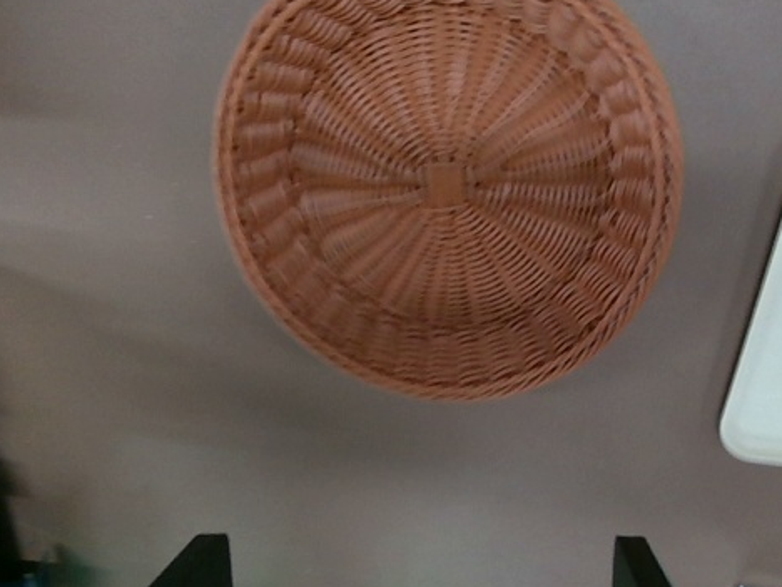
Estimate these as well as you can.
- Would the wicker basket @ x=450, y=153 remain out ahead of the end effector after it moves 500 millimetres forward?
1: Yes
2: No
- 2
- by how far is the wicker basket above or below the gripper axis in the wrist cam image
1: 128 millimetres down
2: 128 millimetres up
- 2
